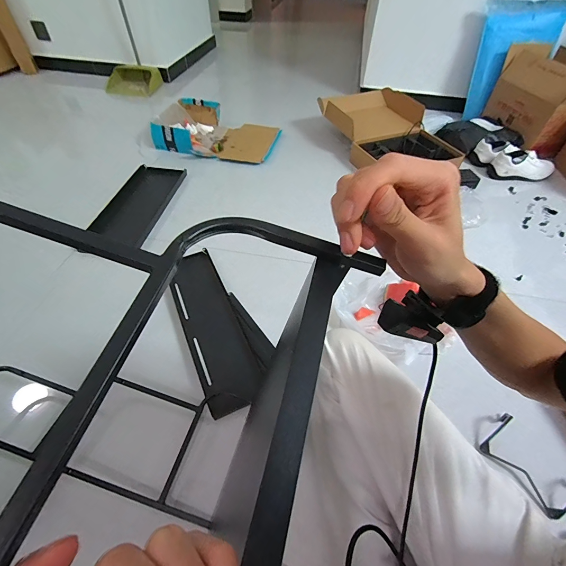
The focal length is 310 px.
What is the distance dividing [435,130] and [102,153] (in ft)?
6.039

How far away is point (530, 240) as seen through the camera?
3.451 ft

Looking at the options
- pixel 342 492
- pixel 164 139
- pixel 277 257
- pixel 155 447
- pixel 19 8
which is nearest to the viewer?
pixel 342 492

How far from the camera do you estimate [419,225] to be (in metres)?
0.208

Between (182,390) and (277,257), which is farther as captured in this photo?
(277,257)

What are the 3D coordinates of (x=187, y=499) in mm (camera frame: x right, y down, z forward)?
(-170, 385, 559)

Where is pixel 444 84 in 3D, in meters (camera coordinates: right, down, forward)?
(1.045, -1.285, 2.026)

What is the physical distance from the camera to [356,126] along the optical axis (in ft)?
4.458

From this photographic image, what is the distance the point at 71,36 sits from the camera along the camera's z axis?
196.0cm

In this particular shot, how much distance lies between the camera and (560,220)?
3.672ft

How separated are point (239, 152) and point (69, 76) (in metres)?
1.631

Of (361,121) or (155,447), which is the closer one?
(155,447)

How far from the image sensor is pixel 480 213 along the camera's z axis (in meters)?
1.094

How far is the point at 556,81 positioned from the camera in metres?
1.274

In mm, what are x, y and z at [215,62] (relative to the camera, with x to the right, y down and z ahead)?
(-504, -1647, 2341)

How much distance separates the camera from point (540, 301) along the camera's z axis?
0.919 m

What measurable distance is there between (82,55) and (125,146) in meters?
0.733

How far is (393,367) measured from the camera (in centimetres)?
58.1

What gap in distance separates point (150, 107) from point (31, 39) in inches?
33.45

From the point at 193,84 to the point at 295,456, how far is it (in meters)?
2.720

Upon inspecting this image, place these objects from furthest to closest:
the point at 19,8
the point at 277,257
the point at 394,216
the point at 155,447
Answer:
1. the point at 19,8
2. the point at 277,257
3. the point at 155,447
4. the point at 394,216

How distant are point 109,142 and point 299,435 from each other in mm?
2191

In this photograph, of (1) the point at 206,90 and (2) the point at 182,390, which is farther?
(1) the point at 206,90
